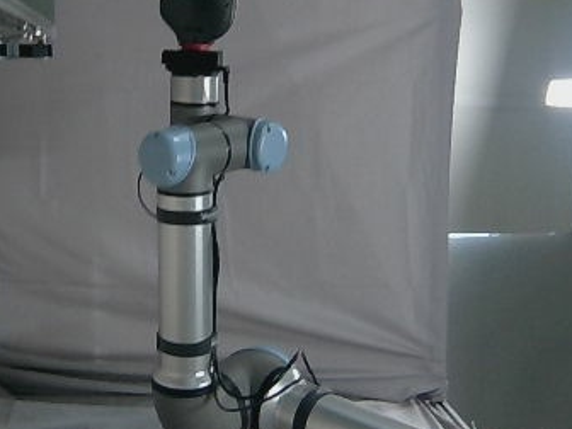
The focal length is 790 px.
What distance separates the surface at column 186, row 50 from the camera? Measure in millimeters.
1137 mm from the camera.
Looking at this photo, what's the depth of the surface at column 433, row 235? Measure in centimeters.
Its depth is about 161.4 cm.
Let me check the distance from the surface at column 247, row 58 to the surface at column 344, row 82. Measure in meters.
It comes to 0.196 m.
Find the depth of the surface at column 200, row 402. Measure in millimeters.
Maybe 1084 mm.
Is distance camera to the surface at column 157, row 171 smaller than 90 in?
yes
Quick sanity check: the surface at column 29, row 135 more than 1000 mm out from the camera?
yes
